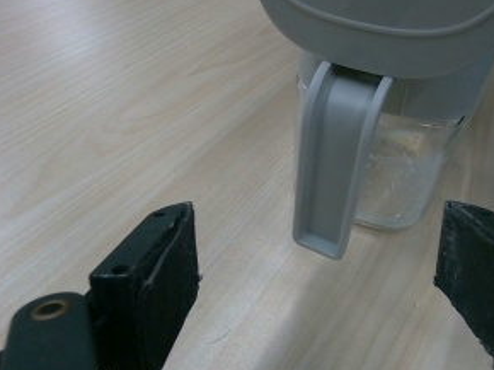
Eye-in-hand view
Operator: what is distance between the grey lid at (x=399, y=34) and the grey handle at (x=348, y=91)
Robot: About 2.1cm.
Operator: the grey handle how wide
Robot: About 2.1cm.
